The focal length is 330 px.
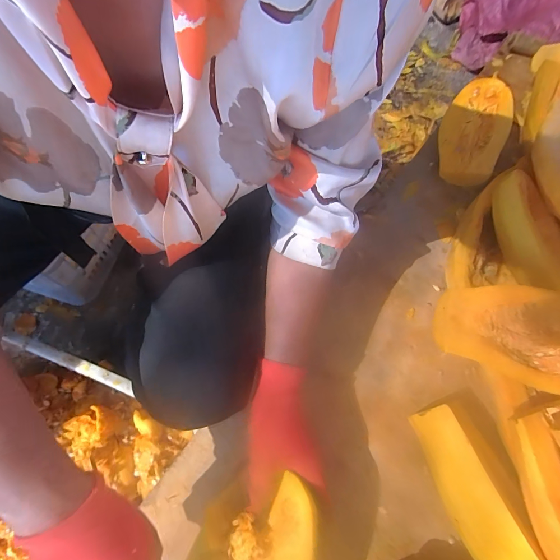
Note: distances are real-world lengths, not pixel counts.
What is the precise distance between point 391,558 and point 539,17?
129.6 centimetres

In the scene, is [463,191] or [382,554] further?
[463,191]

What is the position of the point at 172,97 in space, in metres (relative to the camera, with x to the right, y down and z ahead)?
(-0.063, -0.107, 0.191)

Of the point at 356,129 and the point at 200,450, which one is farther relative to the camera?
the point at 200,450

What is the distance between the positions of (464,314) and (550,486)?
0.15m

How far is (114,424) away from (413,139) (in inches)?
38.60

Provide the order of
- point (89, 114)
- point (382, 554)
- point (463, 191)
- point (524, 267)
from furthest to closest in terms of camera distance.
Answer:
point (463, 191) > point (524, 267) > point (382, 554) > point (89, 114)

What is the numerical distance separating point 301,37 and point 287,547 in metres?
0.38

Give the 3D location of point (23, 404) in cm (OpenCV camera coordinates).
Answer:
(-18.7, 9.0, 23.8)

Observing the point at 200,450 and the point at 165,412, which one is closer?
the point at 165,412

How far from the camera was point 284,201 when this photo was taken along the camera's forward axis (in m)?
0.34

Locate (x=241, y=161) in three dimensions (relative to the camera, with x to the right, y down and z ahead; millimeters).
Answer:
(-32, -98, 268)

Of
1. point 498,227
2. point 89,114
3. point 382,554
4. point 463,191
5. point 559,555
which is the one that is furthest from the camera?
point 463,191

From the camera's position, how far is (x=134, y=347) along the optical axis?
70.1 cm

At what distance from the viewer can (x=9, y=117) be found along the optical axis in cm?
17.8

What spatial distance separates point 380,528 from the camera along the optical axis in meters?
0.37

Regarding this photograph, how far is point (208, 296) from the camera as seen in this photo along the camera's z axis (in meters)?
0.32

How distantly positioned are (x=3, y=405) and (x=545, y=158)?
2.085 feet

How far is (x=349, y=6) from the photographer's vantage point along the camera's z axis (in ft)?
0.57

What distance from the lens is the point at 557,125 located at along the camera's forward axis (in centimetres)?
48.7

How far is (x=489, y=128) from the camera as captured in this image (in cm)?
53.1

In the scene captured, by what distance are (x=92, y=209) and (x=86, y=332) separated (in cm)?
53.8

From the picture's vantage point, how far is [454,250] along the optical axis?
45.0 centimetres
